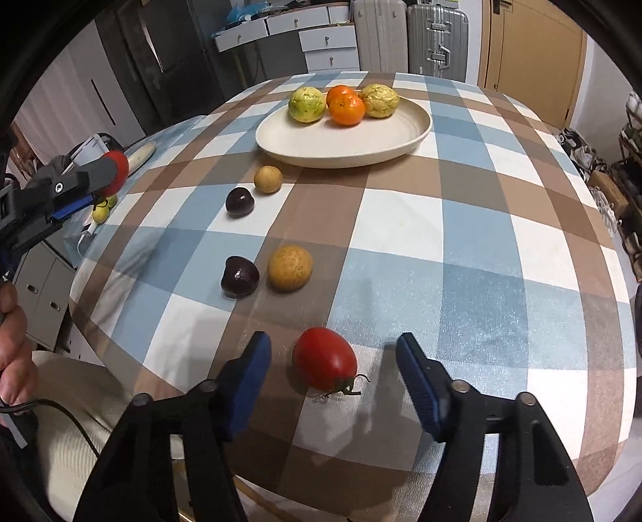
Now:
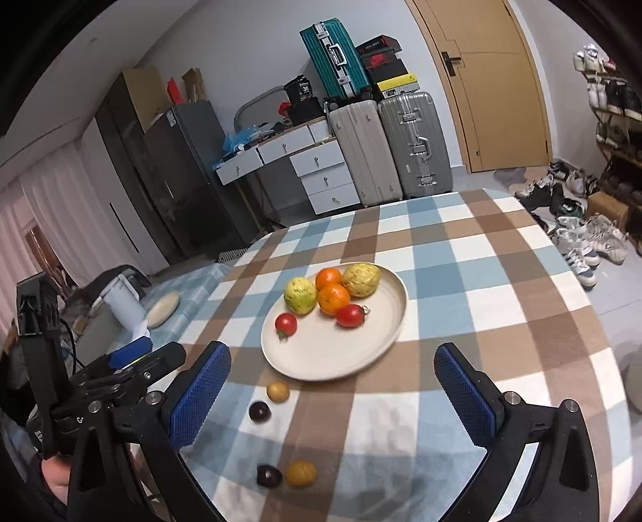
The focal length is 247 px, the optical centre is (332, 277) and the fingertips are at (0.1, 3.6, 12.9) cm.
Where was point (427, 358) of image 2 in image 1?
[448, 173]
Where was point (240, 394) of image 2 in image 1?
[217, 193]
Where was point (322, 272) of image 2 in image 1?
[336, 88]
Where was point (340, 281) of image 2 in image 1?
[357, 95]
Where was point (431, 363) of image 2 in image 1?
[454, 178]
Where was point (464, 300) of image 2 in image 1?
[483, 147]
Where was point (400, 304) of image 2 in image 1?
[419, 126]
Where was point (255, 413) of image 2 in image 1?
[234, 202]
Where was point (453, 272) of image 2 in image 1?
[471, 127]
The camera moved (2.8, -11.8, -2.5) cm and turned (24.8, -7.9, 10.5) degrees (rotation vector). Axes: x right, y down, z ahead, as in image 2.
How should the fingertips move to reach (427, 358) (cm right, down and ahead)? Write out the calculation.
Match in image 1: (448, 173)
Lens distortion: too large to triangulate
Depth ≈ 24.3 cm
Right of the camera ≈ 10.3 cm
Down from the camera ≈ 8.8 cm
Offset = (right, down, depth) − fingertips = (10.3, 8.8, 24.3) − (0.1, 3.6, 12.9) = (10.2, 5.2, 11.4) cm
Between the fingers? no
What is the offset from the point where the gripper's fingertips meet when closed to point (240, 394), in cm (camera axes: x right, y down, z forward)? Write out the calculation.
Match in image 1: (217, 193)
Lens distortion: too large to triangulate
Depth ≈ 29.1 cm
Right of the camera ≈ -12.5 cm
Down from the camera ≈ 15.9 cm
Offset = (right, down, depth) − fingertips = (-12.5, 15.9, 29.1) − (0.1, 3.6, 12.9) = (-12.6, 12.3, 16.2) cm
Between the fingers? no
